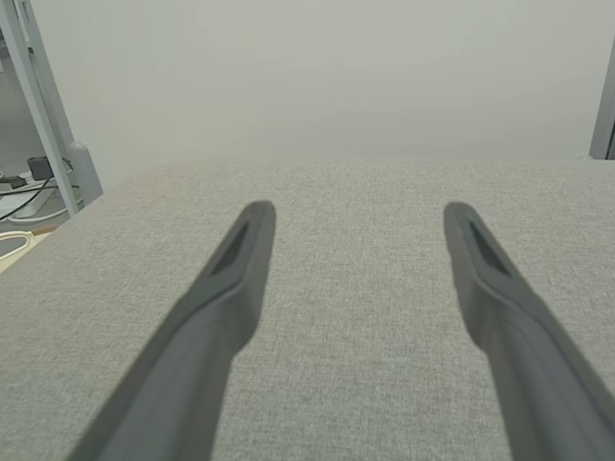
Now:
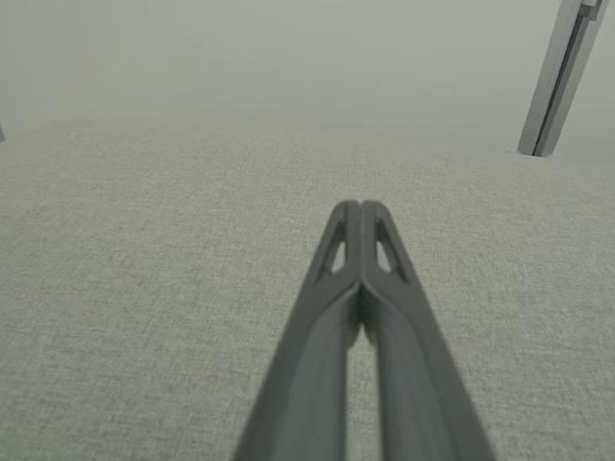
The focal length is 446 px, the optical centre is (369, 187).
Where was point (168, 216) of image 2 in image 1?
[273, 244]
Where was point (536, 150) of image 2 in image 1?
[609, 154]
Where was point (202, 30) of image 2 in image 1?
[270, 69]
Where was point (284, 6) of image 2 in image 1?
[345, 39]
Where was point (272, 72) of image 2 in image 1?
[336, 102]
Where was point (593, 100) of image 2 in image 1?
out of view
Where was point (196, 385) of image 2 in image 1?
[327, 396]
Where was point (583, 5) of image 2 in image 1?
out of view
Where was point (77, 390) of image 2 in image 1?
[224, 404]
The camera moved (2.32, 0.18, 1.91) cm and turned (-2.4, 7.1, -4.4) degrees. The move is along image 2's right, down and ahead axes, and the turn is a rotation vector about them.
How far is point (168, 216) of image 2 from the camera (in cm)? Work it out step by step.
Same point in image 1: (273, 244)
Lens distortion: small
Without the rotation = (273, 244) rotated by (2.4, -7.1, 4.4) degrees = (210, 217)
Shift in x = 210 - 168 = 42 px
Pixels from centre = 210 - 369 = -159 px
Depth = (focal length × move right - pixels from centre × move ahead) / shift = (446 × 2.32 - (-159) × 1.91) / 42 = (1034.72 - (-303.69)) / 42 = 1338.41 / 42 = 31.9 cm
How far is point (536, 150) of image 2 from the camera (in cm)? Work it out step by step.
Same point in image 1: (609, 154)
Lens distortion: small
Without the rotation = (609, 154) rotated by (2.4, -7.1, 4.4) degrees = (545, 153)
Shift in x = 545 - 536 = 9 px, too small to triangulate
Estimated depth ≈ 79.3 cm
